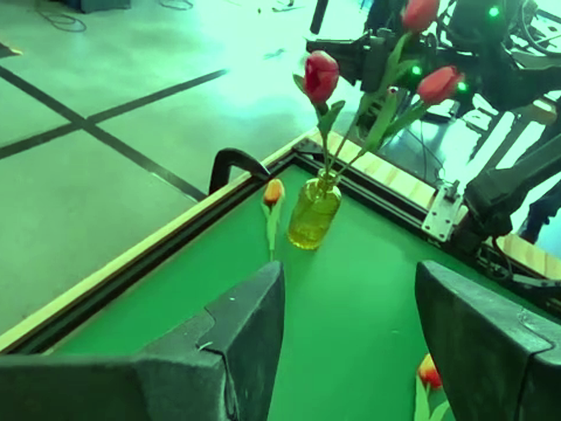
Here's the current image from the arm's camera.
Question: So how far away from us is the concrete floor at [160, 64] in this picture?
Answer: around 9.0 feet

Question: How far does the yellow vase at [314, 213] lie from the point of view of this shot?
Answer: around 1.8 feet

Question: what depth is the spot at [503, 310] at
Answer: around 0.2 feet

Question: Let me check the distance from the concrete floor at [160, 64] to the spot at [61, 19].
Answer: around 2.7 feet

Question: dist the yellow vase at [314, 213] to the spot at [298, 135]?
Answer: around 6.7 feet

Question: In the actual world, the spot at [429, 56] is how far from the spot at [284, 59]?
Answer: around 10.4 feet

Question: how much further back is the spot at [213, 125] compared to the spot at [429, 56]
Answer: around 6.3 feet

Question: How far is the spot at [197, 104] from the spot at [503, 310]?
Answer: around 8.4 feet

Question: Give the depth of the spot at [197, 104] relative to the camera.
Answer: around 8.1 feet

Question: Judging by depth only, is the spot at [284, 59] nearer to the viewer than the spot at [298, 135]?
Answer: nope

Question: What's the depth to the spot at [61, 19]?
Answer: around 9.4 feet

